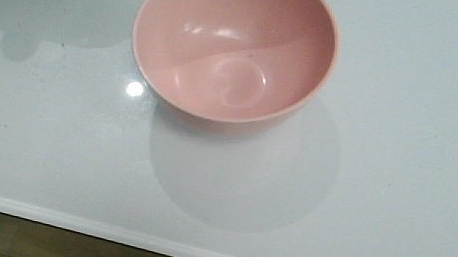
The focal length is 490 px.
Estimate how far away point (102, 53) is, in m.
0.397
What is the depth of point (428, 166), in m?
0.344
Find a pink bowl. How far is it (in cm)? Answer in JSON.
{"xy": [234, 37], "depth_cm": 38.5}
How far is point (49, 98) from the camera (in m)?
0.380
